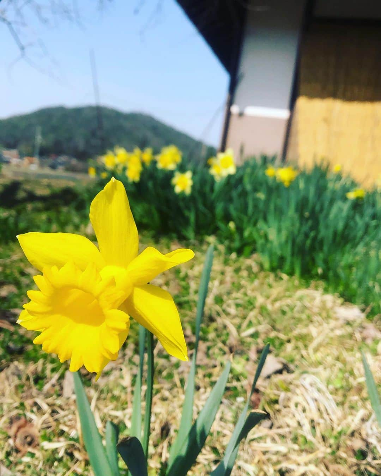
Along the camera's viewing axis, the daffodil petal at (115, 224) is 270 mm out.
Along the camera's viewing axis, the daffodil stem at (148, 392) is 294 mm out.
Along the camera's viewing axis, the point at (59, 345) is 265 mm out.
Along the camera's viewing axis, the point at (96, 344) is 264 mm out.
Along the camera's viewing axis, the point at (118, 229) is 269 mm out.
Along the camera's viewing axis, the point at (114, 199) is 272 mm out.
